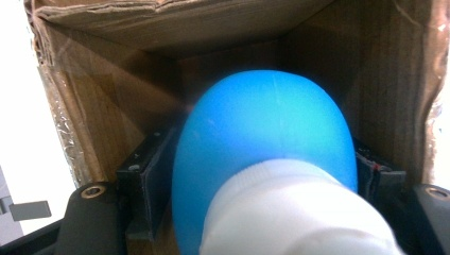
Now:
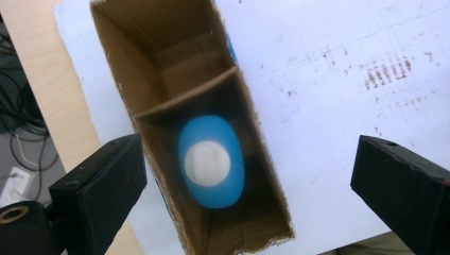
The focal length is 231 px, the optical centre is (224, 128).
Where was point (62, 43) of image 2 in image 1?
out of view
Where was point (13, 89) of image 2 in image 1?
out of view
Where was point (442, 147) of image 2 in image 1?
out of view
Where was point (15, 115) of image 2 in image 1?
out of view
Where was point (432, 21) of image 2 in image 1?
out of view
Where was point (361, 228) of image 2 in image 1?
out of view
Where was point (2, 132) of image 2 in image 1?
out of view
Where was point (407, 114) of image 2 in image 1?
out of view
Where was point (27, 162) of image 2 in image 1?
out of view
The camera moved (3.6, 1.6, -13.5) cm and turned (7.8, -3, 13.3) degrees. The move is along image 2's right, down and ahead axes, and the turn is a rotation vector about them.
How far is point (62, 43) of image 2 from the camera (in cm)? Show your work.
Same point in image 1: out of view, so can't triangulate
Depth by eye ≈ 36.4 cm
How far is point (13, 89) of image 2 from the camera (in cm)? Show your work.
Same point in image 1: out of view, so can't triangulate
Depth by eye ≈ 104.2 cm
